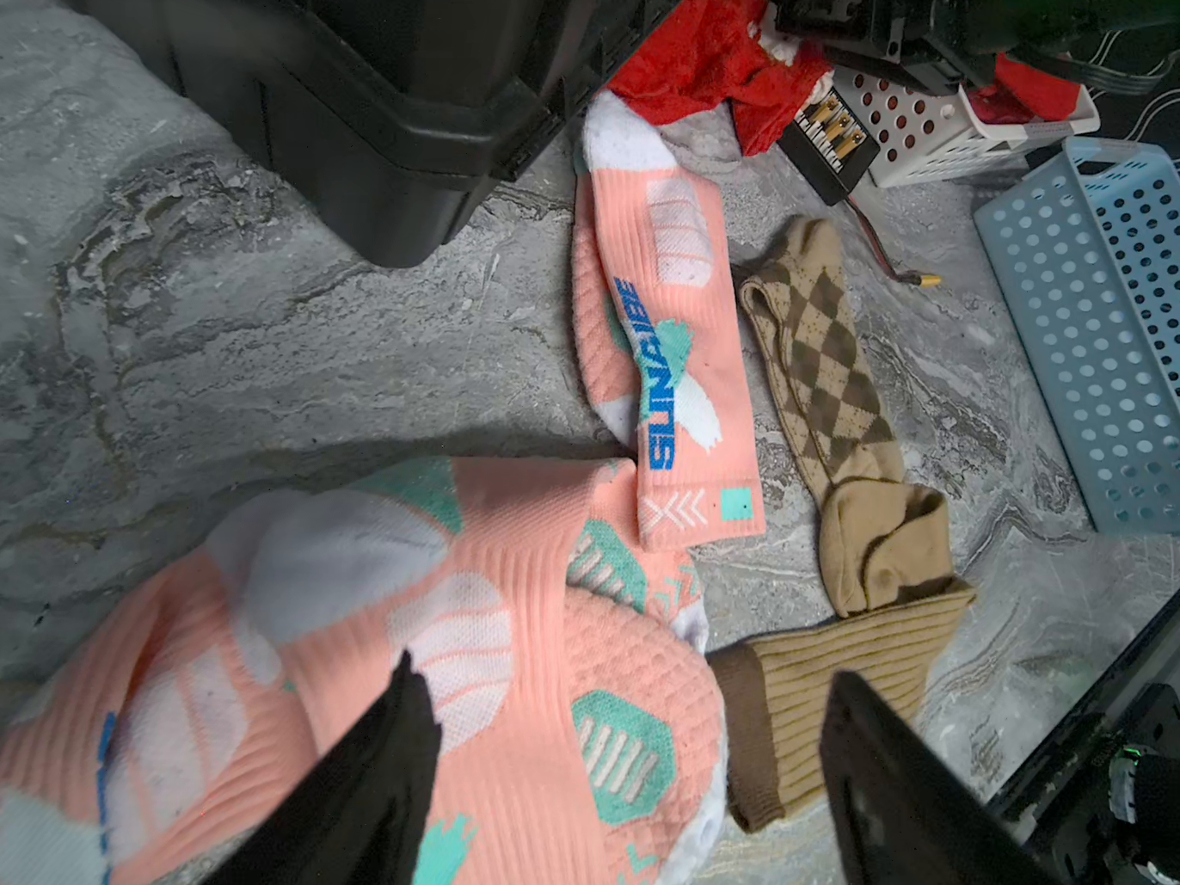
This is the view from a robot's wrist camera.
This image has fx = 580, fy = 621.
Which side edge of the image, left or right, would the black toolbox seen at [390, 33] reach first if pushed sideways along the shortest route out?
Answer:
left
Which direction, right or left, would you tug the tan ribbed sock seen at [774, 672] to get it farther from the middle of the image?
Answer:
right
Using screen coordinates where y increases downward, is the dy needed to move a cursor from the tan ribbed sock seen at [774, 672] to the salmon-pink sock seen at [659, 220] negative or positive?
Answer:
negative
